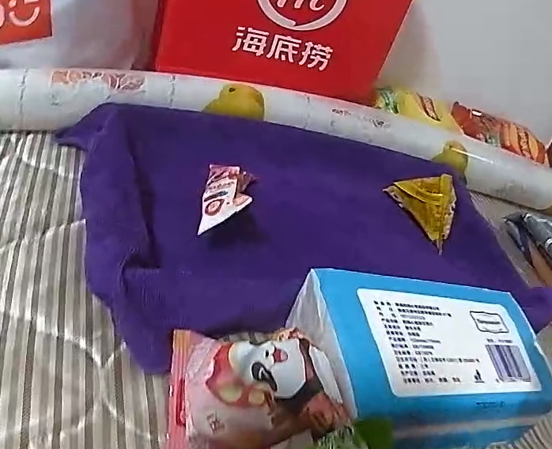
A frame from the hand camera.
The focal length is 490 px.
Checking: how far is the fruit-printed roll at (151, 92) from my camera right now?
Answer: 38.7 cm
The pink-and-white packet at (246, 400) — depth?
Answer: 19.9 cm
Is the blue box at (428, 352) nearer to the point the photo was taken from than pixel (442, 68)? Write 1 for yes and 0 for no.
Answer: 1
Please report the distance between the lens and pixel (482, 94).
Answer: 69.0 cm
